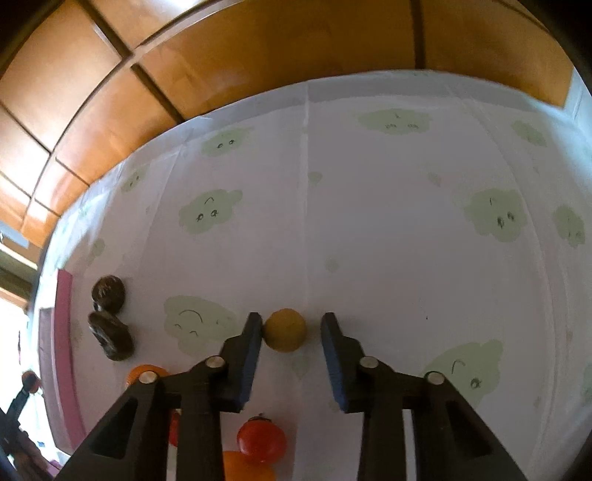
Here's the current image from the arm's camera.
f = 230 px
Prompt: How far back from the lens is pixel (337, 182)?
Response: Somewhere near 6.2 in.

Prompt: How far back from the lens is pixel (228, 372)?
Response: Somewhere near 2.9 in.

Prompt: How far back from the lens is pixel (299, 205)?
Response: Somewhere near 6.3 in.

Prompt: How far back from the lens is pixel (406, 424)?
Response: Somewhere near 3.5 in.

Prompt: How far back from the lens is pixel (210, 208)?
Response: Somewhere near 7.3 in.

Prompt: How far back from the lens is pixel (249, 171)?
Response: Somewhere near 7.4 in.

